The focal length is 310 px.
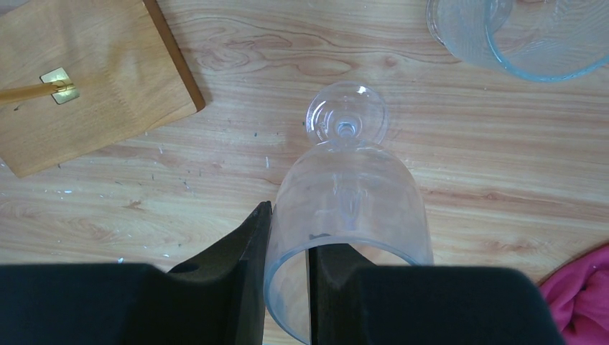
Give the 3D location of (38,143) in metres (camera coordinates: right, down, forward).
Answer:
(-0.247, -0.026, 0.287)

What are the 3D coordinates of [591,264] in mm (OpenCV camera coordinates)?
(279, 90, 294)

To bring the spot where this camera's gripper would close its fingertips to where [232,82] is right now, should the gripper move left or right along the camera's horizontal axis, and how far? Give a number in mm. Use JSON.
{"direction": "left", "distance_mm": 53}

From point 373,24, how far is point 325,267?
0.707 ft

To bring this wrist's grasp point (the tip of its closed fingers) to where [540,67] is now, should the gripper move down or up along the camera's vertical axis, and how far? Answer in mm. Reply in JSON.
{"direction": "up", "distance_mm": 69}

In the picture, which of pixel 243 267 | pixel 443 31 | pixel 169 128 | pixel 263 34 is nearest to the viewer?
pixel 243 267

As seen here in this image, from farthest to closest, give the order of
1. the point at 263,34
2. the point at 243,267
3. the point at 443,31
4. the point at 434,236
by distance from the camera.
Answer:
1. the point at 434,236
2. the point at 263,34
3. the point at 443,31
4. the point at 243,267

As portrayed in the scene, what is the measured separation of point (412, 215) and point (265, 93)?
189mm

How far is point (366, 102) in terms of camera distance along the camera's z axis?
0.26 m

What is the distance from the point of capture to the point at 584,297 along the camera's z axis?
297 mm

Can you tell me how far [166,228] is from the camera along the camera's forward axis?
34.2 cm

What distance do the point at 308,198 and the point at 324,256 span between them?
28 mm

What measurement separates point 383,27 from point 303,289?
0.20 metres

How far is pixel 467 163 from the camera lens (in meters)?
0.28

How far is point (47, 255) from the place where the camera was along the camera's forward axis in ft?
1.24

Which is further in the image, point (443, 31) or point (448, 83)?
point (448, 83)

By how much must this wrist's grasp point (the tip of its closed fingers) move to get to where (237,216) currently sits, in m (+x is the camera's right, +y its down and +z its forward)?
(-0.062, 0.029, 0.177)

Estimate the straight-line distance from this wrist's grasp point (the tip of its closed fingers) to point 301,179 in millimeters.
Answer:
31

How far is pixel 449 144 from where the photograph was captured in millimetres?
271

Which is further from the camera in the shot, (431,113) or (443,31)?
(431,113)

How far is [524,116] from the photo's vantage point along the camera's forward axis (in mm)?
254

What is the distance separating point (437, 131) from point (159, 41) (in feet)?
0.79

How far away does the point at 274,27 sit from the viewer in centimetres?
24.3

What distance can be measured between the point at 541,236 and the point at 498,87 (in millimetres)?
163

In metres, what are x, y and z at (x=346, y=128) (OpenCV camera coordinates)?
(0.040, -0.037, 0.272)

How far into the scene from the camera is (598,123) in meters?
0.25

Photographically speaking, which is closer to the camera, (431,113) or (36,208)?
(431,113)
